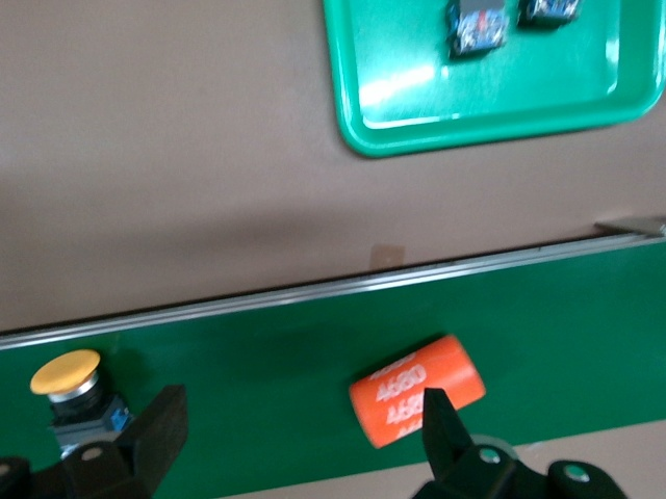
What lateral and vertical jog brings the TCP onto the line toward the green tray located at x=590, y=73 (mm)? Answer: It needs 220 millimetres to the right and 185 millimetres up.
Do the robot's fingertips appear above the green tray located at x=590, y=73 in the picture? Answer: No.
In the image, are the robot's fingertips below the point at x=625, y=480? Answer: No.
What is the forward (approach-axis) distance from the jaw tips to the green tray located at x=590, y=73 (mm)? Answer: 181 millimetres ahead.
